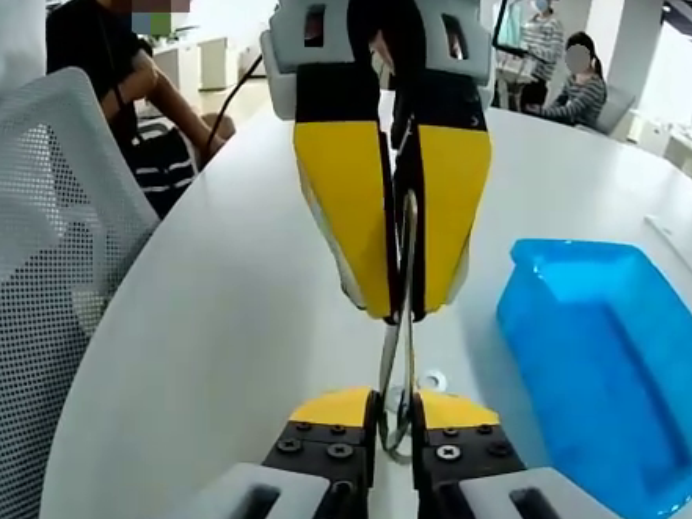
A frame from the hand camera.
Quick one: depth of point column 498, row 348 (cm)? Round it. 17 centimetres
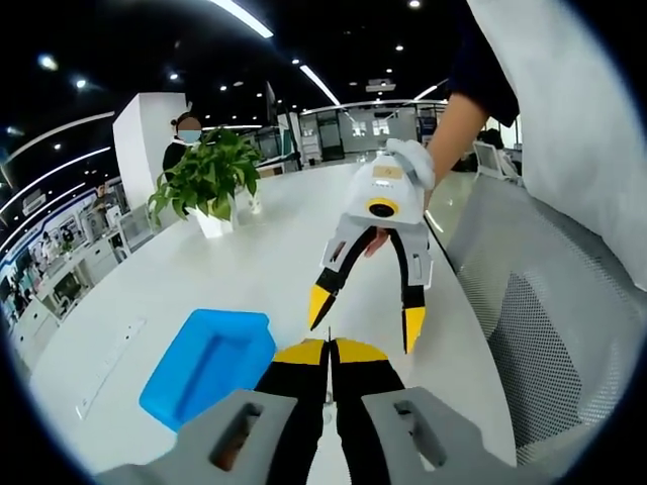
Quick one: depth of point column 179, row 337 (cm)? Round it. 20 centimetres
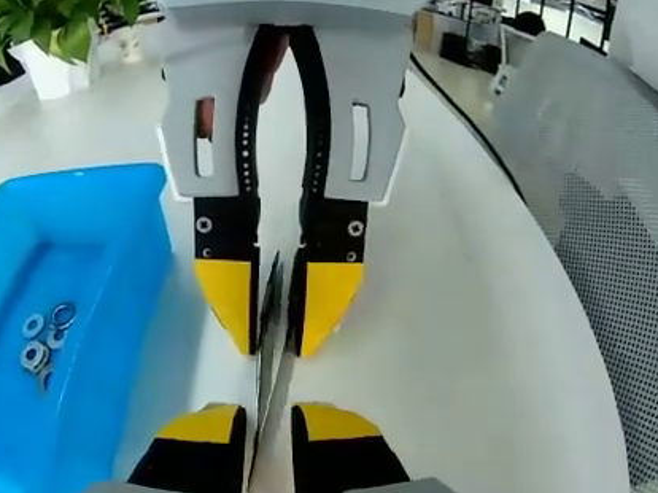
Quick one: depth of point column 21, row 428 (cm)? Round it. 8 centimetres
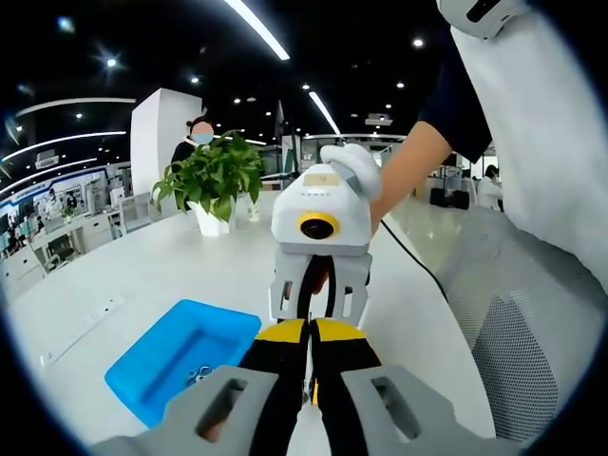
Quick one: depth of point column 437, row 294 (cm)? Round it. 28 centimetres
